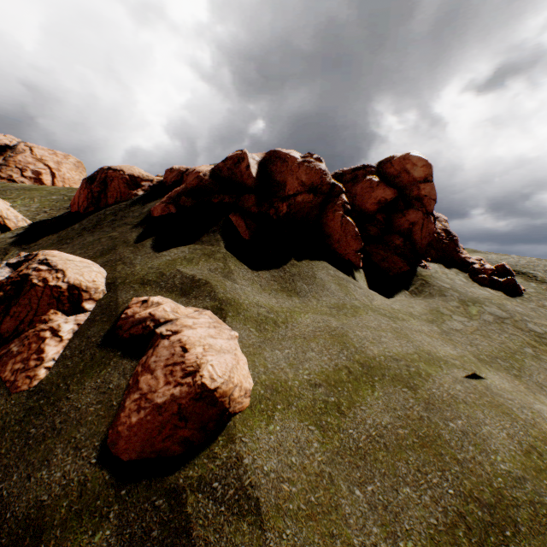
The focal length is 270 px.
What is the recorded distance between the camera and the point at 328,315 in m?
9.92

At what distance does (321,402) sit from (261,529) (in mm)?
2715

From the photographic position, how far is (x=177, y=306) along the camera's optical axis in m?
8.25

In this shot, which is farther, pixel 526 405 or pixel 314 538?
pixel 526 405

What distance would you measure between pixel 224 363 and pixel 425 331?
9.18m

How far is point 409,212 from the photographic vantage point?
20172 millimetres

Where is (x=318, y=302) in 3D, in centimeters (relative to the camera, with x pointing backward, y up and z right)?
(-1080, -116, 177)

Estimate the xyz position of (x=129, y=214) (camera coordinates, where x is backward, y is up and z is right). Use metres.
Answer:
(-16.11, 3.50, -8.48)

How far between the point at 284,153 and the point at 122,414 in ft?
45.1

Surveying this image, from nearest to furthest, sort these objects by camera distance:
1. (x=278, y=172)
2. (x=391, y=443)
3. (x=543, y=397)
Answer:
1. (x=391, y=443)
2. (x=543, y=397)
3. (x=278, y=172)

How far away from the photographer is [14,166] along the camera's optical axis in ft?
140

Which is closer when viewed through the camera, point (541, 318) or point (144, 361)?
point (144, 361)

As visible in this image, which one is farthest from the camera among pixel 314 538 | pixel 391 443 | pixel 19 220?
pixel 19 220

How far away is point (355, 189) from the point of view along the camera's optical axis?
21312 millimetres

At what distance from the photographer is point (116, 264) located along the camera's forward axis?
10.7 metres

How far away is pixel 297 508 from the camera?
4.56 m

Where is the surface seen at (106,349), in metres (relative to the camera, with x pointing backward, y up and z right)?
(-7.21, -2.02, -4.41)

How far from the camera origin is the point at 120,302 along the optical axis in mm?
8609

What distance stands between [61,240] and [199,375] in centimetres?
1550

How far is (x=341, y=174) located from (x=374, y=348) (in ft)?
59.0

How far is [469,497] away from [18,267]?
14348 millimetres

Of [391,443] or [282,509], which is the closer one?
[282,509]

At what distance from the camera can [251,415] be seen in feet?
18.3
